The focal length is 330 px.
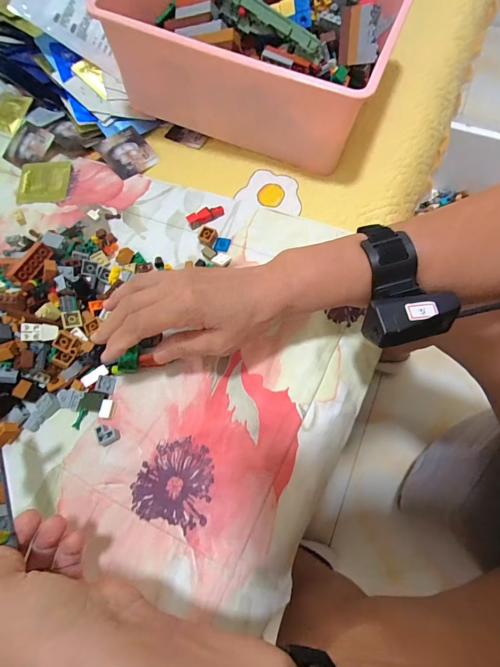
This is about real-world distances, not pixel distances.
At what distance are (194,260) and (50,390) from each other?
0.193 m

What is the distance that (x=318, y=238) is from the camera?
1.190 feet

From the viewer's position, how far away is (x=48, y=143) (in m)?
0.428

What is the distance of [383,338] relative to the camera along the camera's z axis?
24.6cm

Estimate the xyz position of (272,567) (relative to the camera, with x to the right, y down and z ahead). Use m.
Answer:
(0.017, 0.181, 0.259)

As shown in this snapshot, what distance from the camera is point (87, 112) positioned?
0.423 metres

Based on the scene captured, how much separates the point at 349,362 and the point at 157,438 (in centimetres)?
19.1

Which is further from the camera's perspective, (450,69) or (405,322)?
(450,69)

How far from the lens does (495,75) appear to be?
1.159m

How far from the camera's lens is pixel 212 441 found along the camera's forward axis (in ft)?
0.942

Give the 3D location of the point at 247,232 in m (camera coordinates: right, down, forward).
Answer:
(-0.003, -0.111, 0.368)

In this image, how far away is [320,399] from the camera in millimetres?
301

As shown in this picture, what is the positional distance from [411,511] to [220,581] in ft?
1.333

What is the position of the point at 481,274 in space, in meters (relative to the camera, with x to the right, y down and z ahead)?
(0.183, -0.046, 0.262)

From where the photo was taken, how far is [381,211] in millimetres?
380

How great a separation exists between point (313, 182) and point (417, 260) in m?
0.196

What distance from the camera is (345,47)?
0.378m

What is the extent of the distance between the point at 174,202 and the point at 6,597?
0.368 meters

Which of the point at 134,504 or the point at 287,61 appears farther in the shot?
the point at 287,61

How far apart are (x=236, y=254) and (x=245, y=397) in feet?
0.505

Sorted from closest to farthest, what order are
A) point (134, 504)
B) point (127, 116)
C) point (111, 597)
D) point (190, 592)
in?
point (111, 597)
point (190, 592)
point (134, 504)
point (127, 116)

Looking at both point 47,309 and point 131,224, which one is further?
point 131,224

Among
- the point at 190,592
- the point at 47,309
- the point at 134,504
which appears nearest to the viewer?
the point at 190,592
